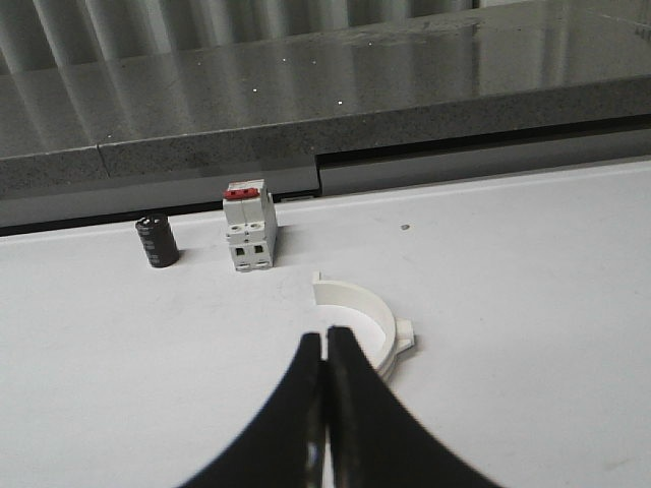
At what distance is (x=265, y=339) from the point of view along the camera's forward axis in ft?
1.264

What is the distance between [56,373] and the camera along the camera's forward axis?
1.254ft

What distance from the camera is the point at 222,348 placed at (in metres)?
0.382

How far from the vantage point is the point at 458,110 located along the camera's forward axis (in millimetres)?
521

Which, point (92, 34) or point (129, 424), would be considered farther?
point (92, 34)

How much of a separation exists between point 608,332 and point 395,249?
186 mm

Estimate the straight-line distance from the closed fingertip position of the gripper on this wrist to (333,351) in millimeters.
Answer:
17

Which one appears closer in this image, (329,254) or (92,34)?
(329,254)

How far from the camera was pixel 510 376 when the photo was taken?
0.322m

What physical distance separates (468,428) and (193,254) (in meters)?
0.319

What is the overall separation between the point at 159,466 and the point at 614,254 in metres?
0.378

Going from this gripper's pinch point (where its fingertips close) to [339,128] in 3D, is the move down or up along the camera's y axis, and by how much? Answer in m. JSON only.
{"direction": "up", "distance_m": 0.142}

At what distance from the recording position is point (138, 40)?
1089 millimetres

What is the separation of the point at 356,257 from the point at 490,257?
0.388 feet

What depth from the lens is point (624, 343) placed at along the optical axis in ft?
1.094

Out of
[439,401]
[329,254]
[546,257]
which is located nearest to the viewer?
[439,401]

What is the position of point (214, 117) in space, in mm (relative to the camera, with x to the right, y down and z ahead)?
(-125, -133, 582)

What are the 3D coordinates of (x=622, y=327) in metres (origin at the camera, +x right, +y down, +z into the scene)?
(0.205, 0.065, 0.346)

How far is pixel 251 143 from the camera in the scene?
54.0cm

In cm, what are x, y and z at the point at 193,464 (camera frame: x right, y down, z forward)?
(-7.6, 13.7, 29.8)

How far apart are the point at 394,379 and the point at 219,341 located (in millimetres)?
140

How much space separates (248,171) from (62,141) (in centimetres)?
21.4

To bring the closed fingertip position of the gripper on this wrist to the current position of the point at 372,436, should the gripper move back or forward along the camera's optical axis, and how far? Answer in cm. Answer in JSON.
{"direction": "back", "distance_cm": 4.4}

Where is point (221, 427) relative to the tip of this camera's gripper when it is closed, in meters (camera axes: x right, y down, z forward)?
(-0.067, 0.091, 0.201)

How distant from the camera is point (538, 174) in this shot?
0.560 m

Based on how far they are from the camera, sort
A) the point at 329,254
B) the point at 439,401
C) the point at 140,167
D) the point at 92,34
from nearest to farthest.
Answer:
the point at 439,401, the point at 329,254, the point at 140,167, the point at 92,34
